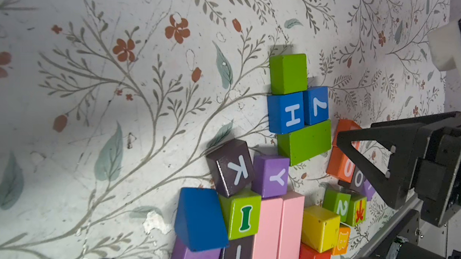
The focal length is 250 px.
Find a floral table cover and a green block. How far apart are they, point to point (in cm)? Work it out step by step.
Floral table cover: pixel (93, 30), depth ≈ 13.8 cm
Green block: pixel (288, 66), depth ≈ 21.0 cm
Offset across the image ≈ 12.1 cm
Depth offset = 21.0 - 13.8 = 7.2 cm
Distance = sqrt(offset across the image^2 + depth offset^2) = sqrt(12.1^2 + 7.2^2) = 14.1 cm
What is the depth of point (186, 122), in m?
0.18
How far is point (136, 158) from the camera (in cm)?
15.8
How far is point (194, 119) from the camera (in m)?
0.18
